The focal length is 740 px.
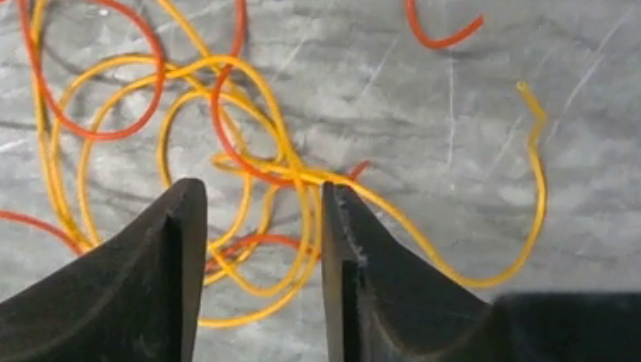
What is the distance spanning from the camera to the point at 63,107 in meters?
0.21

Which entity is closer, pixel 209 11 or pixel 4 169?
pixel 209 11

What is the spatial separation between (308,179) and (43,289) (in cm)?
12.4

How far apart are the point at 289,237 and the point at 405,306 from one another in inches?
5.46

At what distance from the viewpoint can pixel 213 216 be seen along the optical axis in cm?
22.1

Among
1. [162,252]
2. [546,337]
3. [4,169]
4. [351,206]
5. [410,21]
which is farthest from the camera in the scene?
[4,169]

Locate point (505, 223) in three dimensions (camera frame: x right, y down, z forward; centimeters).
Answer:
(5.2, 1.2, 21.3)

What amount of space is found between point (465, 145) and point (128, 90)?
0.10 m

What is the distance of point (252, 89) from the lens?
0.20 metres

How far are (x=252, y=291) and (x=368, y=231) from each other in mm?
123

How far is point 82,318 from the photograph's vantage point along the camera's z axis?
80 millimetres

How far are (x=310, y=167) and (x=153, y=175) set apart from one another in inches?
1.84

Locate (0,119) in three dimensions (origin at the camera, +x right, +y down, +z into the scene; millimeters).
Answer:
(-95, -18, 215)

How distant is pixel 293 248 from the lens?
0.22 metres

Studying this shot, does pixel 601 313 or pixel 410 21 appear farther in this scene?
pixel 410 21

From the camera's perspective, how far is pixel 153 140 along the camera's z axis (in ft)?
0.70

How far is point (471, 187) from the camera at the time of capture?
0.21m

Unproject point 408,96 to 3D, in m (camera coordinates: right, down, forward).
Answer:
(0.024, -0.023, 0.201)

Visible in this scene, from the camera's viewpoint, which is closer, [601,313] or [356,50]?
[601,313]

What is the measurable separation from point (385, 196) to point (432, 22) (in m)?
0.05

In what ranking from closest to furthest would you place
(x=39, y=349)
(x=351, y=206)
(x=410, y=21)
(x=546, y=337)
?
(x=546, y=337) < (x=39, y=349) < (x=351, y=206) < (x=410, y=21)

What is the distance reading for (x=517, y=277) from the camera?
0.719ft

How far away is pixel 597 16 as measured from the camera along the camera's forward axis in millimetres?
188
